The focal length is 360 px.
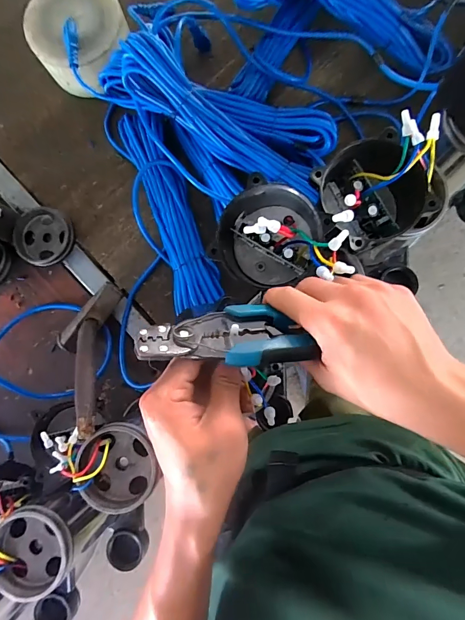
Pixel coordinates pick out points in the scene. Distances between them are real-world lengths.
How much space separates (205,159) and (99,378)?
1.225ft

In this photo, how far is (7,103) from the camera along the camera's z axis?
62.3 cm

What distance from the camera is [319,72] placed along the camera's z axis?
23.32 inches

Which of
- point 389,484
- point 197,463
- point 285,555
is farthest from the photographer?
point 389,484

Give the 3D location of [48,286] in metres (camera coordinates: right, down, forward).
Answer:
(-0.314, -0.041, 0.609)

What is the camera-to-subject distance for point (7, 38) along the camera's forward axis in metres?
0.631

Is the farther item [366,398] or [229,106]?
[229,106]

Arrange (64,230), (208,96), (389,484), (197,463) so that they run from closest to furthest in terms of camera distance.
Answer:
(197,463)
(389,484)
(208,96)
(64,230)

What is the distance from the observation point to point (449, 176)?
453 millimetres

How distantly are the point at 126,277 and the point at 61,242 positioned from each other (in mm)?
118

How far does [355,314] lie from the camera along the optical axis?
228 mm

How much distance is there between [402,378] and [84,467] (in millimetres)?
338

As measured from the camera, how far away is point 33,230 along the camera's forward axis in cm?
58.3

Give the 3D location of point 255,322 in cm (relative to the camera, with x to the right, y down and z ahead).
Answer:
(1.8, 0.9, 27.8)

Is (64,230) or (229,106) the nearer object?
(229,106)

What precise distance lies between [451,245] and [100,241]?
1.370 m

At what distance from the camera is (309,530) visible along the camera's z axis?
0.956ft

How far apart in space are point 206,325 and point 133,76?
399 mm

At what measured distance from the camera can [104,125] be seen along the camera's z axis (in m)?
0.604

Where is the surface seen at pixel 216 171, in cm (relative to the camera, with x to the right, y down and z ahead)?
(-2.4, -20.5, 52.9)

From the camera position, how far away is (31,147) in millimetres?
616

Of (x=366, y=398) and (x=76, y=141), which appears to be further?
(x=76, y=141)

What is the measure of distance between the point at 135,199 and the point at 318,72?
0.373 metres
